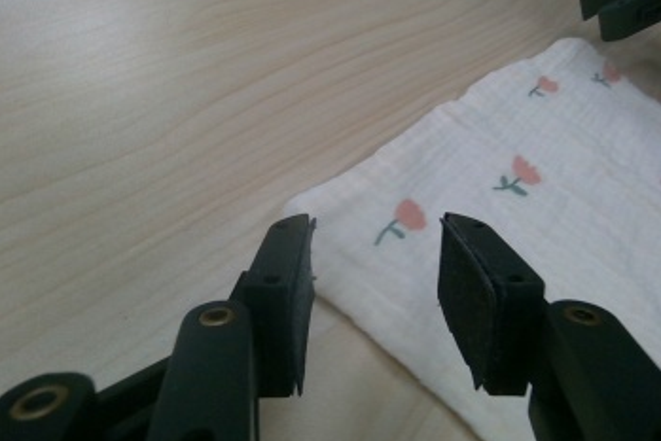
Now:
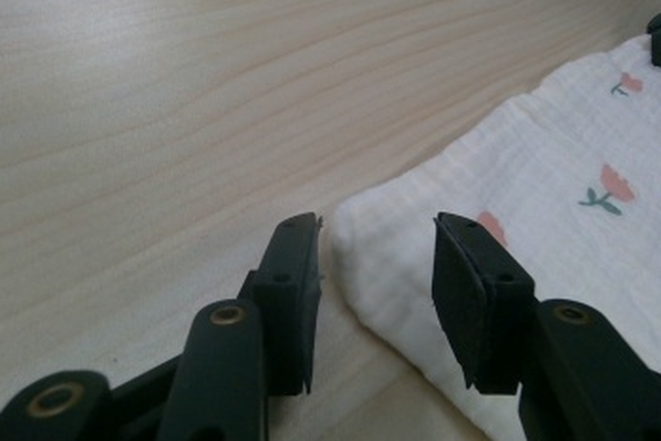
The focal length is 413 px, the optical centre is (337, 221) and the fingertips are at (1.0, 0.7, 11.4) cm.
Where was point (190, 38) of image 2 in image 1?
[170, 78]
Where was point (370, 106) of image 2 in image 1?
[317, 121]
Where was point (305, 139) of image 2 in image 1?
[264, 151]
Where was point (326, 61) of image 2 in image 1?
[282, 87]
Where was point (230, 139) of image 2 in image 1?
[204, 155]
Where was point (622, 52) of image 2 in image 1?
[545, 56]
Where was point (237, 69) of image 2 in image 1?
[209, 99]
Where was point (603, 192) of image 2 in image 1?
[513, 178]
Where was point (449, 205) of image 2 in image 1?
[377, 196]
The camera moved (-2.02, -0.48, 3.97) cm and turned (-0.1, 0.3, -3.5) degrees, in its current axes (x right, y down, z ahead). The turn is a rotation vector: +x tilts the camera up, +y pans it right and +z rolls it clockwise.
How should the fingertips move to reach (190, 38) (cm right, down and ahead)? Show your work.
In image 1: (170, 78)
Lens distortion: small
With the camera's turn undone = (170, 78) rotated by (0.1, -0.3, 3.5) degrees = (176, 67)
Shift in y = 67 − 38 = 29 px
Pixels from centre = 67 − 221 = -154 px
Depth = (focal length × move down − pixels from centre × move ahead) / shift = (413 × (-0.48) − (-154) × 3.97) / 29 = (-198.24 − (-611.38)) / 29 = 413.14 / 29 = 14.2 cm
Right of the camera = (x − centre x) × depth / focal length = (190 − 337) × 14.2 / 413 = -5.1 cm
Down from the camera = (y − centre y) × depth / focal length = (38 − 221) × 14.2 / 413 = -6.3 cm
From the fingertips = (right, down, depth) − fingertips = (-5.1, -6.3, 14.2) − (1.0, 0.7, 11.4) = (-6.1, -7.0, 2.8) cm
Between the fingers? no
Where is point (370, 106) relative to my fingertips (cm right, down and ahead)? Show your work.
In image 1: (317, 121)
Lens distortion: small
With the camera's turn undone = (317, 121) rotated by (0.1, -0.3, 3.5) degrees = (321, 119)
Shift in x = 321 − 370 = -49 px
Pixels from centre = 321 − 337 = -16 px
Depth = (focal length × move right − pixels from centre × move ahead) / shift = (413 × (-2.02) − (-16) × 3.97) / (-49) = (-834.26 − (-63.52)) / (-49) = -770.74 / (-49) = 15.7 cm
Right of the camera = (x − centre x) × depth / focal length = (370 − 337) × 15.7 / 413 = 1.3 cm
Down from the camera = (y − centre y) × depth / focal length = (106 − 221) × 15.7 / 413 = -4.4 cm
From the fingertips = (right, down, depth) − fingertips = (1.3, -4.4, 15.7) − (1.0, 0.7, 11.4) = (0.3, -5.1, 4.3) cm
Between the fingers? no
